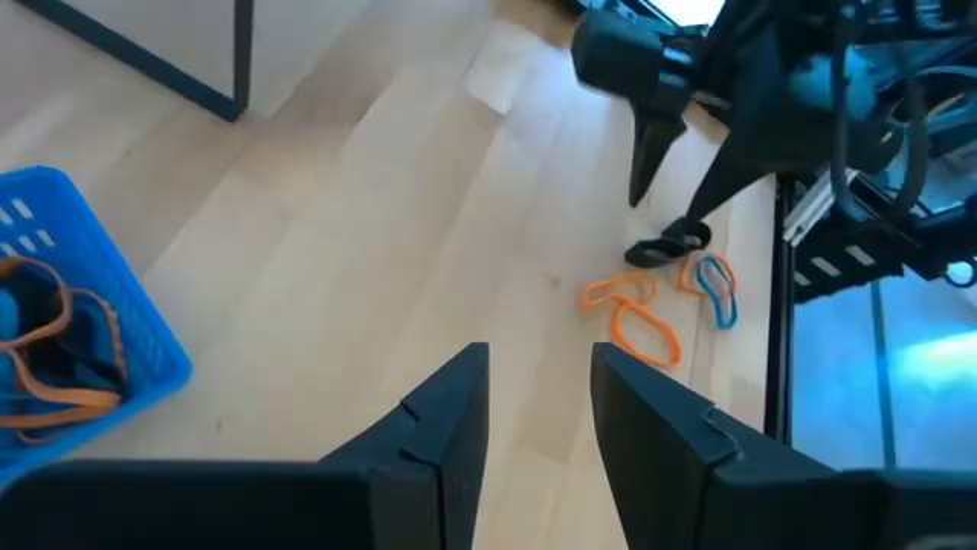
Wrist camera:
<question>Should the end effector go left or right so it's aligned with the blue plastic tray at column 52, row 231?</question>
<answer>left</answer>
